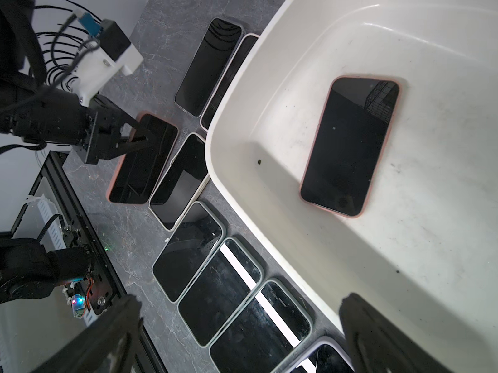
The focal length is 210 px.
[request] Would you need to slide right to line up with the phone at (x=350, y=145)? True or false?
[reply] true
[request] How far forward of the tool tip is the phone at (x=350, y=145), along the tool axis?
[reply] The phone at (x=350, y=145): 17.5 centimeters.
